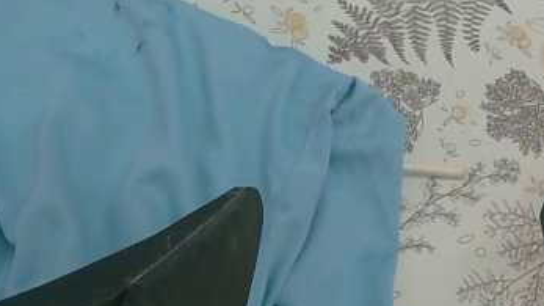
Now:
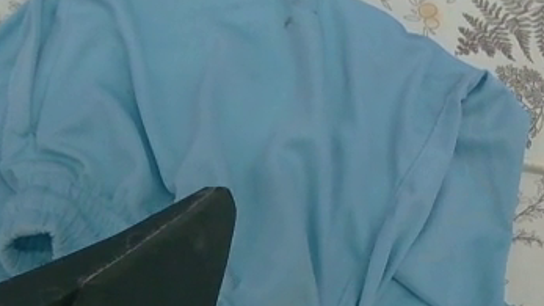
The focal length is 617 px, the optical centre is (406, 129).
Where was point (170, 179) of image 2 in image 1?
[10, 231]
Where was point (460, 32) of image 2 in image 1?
[330, 40]
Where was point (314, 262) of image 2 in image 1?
hidden
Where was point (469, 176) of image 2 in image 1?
[348, 188]
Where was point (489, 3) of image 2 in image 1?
[359, 8]
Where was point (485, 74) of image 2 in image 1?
[353, 81]
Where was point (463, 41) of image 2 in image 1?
[334, 49]
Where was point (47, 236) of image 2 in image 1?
out of view
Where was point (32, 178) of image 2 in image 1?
out of view
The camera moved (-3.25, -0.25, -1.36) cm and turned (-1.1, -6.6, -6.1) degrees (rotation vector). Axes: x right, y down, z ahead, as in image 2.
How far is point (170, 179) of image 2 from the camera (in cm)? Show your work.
In image 1: (10, 231)
Lens distortion: too large to triangulate
Estimated depth ≈ 32.3 cm
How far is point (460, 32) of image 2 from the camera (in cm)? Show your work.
In image 1: (330, 40)
Lens distortion: small
Corrected for the turn = (330, 40) rotated by (1.1, 6.6, 6.1) degrees = (412, 25)
Disparity in x = 412 − 460 = -48 px
Pixels from centre = 412 − 406 = 6 px
Depth = (focal length × move right − pixels from centre × move ahead) ÷ disparity = (617 × (-3.25) − 6 × (-1.36)) ÷ (-48) = (-2005.25 − (-8.16)) ÷ (-48) = -1997.09 ÷ (-48) = 41.6 cm
